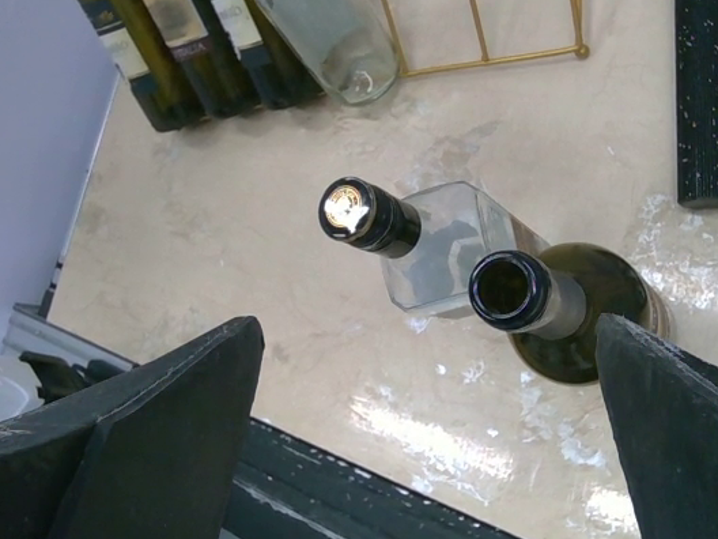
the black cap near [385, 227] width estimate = 2.7 centimeters.
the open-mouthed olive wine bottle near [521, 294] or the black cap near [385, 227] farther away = The black cap.
